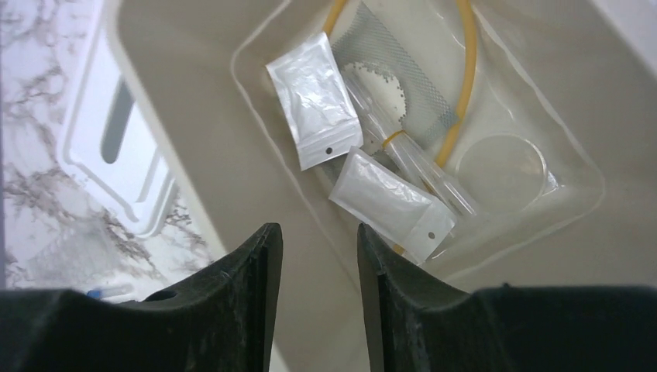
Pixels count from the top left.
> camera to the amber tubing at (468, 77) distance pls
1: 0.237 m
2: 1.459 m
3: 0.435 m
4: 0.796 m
1: 0.237 m
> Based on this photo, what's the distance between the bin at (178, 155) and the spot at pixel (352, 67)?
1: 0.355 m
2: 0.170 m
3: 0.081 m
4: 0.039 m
2: 0.170 m
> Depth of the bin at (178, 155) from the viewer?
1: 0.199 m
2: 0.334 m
1: 0.199 m
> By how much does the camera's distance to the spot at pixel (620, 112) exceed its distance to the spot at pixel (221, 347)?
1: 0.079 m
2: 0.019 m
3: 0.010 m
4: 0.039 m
1: 0.079 m
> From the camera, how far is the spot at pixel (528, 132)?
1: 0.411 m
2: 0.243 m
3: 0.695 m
2: 0.243 m
